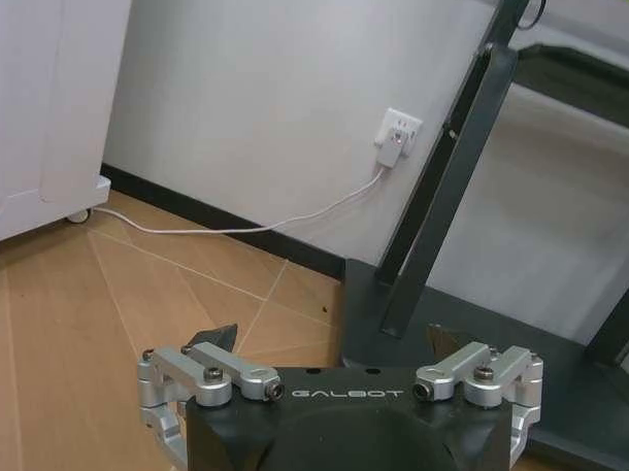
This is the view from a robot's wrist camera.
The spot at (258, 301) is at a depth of 806 mm.
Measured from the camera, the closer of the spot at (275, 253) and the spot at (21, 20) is the spot at (21, 20).
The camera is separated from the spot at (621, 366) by 926 mm.
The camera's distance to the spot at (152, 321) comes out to 638 mm.
